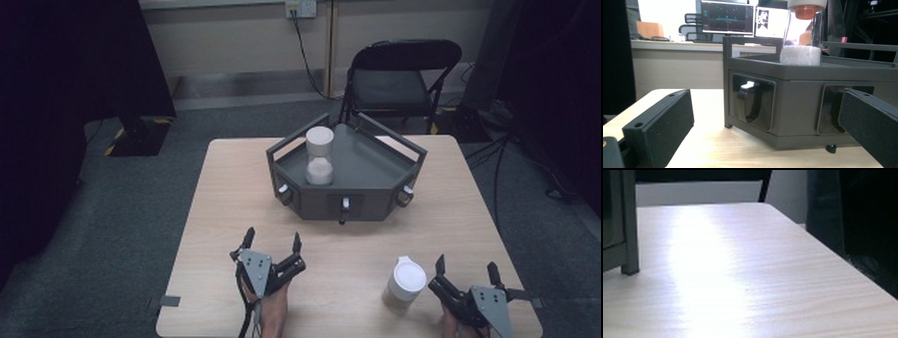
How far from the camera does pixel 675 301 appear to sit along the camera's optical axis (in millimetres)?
305

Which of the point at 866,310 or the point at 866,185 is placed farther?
the point at 866,185

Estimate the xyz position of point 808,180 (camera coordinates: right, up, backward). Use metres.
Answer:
(0.233, 0.296, -1.437)

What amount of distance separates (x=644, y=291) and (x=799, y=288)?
0.142 m

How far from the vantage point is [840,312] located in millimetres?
295

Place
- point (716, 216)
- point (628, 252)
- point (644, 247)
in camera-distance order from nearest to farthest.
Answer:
point (628, 252) < point (644, 247) < point (716, 216)

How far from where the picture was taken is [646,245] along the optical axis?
1.441 feet

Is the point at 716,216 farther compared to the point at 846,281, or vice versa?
the point at 716,216

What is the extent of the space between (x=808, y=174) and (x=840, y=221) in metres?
0.225

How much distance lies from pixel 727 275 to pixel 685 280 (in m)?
0.043

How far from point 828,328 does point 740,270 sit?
0.411 ft

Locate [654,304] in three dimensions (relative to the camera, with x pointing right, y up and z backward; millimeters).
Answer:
(-82, -43, -300)

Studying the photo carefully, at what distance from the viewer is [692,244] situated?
1.460 ft

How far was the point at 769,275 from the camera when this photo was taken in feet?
1.183

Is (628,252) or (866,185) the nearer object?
(628,252)

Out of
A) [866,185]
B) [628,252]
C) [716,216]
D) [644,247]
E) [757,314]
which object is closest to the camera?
[757,314]

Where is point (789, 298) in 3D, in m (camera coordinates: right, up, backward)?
(0.033, -0.038, -0.316)

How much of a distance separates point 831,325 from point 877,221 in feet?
4.237

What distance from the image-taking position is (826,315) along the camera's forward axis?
28.9 centimetres

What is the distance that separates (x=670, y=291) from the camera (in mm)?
323

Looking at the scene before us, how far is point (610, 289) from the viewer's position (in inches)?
12.77

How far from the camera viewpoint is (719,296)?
316mm

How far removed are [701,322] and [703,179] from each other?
80.7 cm
